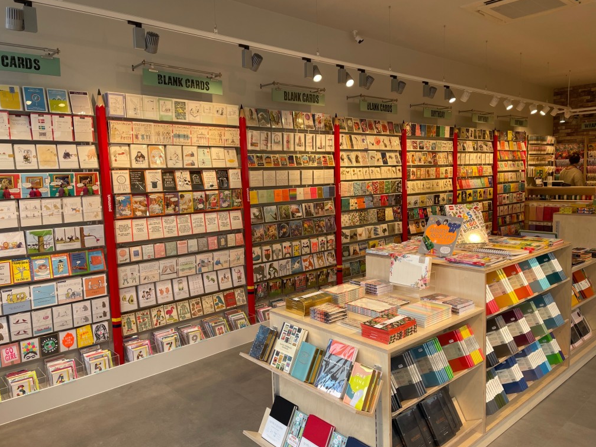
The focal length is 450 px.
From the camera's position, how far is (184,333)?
15.8 ft

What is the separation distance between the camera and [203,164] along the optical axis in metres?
4.88

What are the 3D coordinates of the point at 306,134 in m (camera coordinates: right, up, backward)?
(0.11, 1.15, -5.80)

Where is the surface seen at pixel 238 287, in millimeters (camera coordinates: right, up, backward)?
(-714, -764, -5365)

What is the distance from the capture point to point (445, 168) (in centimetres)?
801

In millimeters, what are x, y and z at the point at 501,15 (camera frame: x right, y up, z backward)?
(2569, 2628, -5690)

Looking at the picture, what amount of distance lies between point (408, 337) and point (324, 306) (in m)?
0.61

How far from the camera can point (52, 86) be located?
3976 mm

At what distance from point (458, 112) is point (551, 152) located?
381cm

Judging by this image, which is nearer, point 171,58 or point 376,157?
point 171,58

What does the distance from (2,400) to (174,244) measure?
1.97 m

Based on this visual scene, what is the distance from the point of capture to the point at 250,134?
5.21m

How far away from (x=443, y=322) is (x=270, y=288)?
3123 millimetres

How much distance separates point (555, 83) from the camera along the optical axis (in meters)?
10.7

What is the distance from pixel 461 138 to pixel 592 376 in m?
5.20

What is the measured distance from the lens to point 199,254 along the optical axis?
16.3ft

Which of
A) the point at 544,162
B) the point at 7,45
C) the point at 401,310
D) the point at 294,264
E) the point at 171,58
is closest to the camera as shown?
the point at 401,310

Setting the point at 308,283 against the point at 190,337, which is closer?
the point at 190,337

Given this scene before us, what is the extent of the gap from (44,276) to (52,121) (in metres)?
1.36

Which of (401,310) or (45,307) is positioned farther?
(45,307)

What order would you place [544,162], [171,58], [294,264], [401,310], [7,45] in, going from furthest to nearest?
[544,162] > [294,264] > [171,58] > [7,45] > [401,310]

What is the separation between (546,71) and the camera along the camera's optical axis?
929cm

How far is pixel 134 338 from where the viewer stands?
4544 mm
